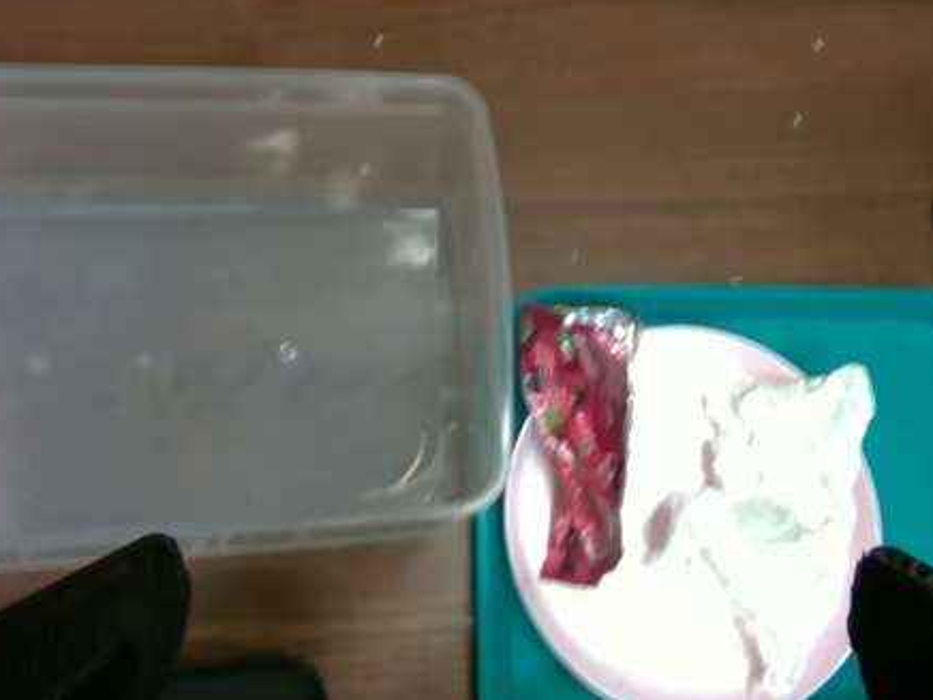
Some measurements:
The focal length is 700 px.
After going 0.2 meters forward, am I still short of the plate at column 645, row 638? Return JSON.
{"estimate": false}
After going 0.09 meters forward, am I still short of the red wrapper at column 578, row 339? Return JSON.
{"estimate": true}
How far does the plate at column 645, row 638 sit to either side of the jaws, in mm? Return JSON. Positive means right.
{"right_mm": 59}
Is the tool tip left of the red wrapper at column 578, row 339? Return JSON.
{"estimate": true}
